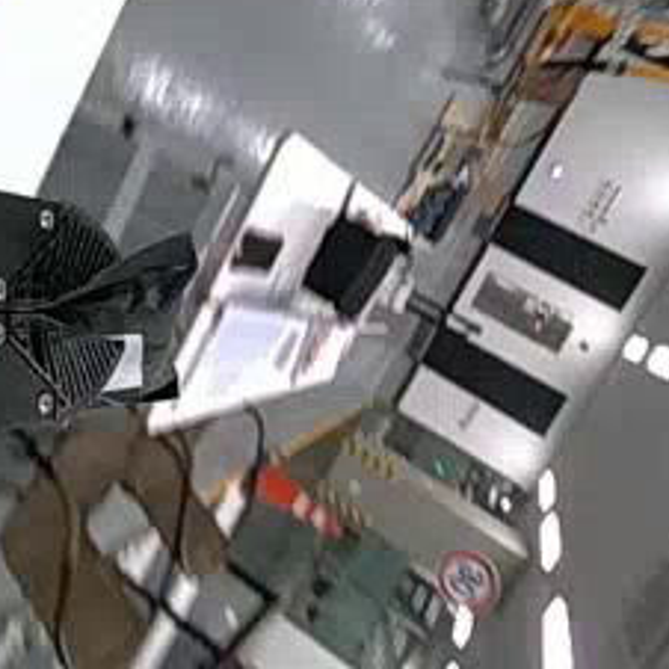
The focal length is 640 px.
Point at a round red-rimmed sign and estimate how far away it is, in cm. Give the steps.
Location: (466, 572)
Endpoints: (443, 568), (498, 592)
Size in pixels = √((498 - 443)² + (592 - 568)²) = 60 px
Real size ≈ 41.5 cm
Distance from the camera = focal length × real size / size in pixels = 640 × 41.5 / 60 = 442.7 cm
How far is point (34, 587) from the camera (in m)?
1.44
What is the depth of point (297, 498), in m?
4.71
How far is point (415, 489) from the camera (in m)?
7.51
